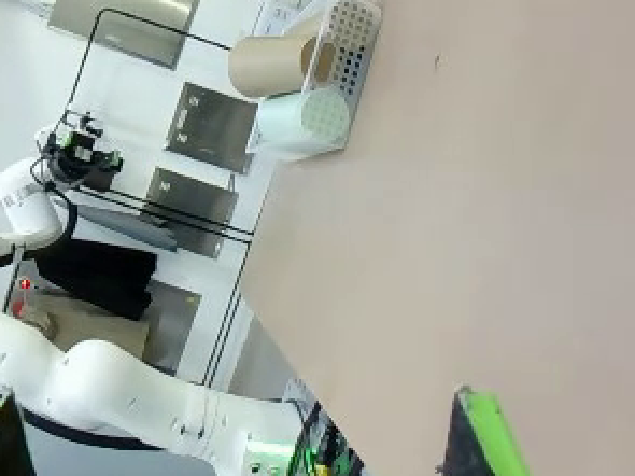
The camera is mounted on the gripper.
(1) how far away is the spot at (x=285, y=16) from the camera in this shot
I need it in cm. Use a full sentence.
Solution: The spot at (x=285, y=16) sits 418.4 centimetres from the camera.
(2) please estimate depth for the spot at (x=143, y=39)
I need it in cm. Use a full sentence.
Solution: The distance from the camera to the spot at (x=143, y=39) is 405.5 centimetres.
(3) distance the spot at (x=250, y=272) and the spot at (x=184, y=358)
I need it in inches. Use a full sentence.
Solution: From the spot at (x=250, y=272) to the spot at (x=184, y=358) it is 127.8 inches.
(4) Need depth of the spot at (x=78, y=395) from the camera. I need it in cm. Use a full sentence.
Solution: From the lens, the spot at (x=78, y=395) is about 105.7 centimetres away.
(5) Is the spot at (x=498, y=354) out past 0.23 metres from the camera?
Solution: yep
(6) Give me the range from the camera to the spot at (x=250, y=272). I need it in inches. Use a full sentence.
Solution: The spot at (x=250, y=272) lies at roughly 49.6 inches from the camera.
